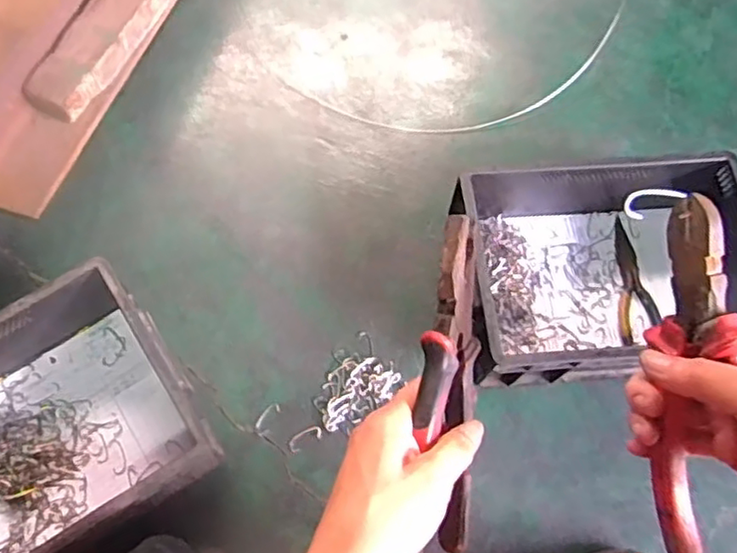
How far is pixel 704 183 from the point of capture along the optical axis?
2.602 feet

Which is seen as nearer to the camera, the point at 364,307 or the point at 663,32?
the point at 364,307

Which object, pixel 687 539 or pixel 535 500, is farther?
pixel 535 500

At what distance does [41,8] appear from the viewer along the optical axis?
70.5 centimetres

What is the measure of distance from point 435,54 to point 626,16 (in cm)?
29.8

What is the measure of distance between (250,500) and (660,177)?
0.619 meters

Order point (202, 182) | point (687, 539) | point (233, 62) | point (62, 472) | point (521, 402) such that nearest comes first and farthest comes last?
point (687, 539)
point (62, 472)
point (521, 402)
point (202, 182)
point (233, 62)

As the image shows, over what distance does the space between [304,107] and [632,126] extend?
48.1 cm

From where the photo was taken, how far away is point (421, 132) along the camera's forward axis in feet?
3.038

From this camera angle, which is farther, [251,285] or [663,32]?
[663,32]

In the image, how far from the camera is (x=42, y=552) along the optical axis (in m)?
0.566

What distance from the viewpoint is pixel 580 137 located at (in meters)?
0.935

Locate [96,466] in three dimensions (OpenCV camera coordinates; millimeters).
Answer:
(-309, 215, 700)

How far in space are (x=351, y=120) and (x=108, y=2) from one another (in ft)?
1.290

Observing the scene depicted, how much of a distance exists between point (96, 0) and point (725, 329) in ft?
3.013

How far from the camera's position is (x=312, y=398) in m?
0.753

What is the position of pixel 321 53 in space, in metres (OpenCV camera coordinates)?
(-0.075, -0.340, 0.969)

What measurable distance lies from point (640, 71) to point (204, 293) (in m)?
0.732

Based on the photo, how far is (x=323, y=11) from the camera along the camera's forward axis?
1.011m

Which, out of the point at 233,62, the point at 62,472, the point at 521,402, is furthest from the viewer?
the point at 233,62

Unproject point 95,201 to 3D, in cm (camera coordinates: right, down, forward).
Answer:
(-37.2, -10.1, 84.1)

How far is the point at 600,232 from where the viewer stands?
86.2 centimetres

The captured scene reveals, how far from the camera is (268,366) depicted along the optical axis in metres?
0.769
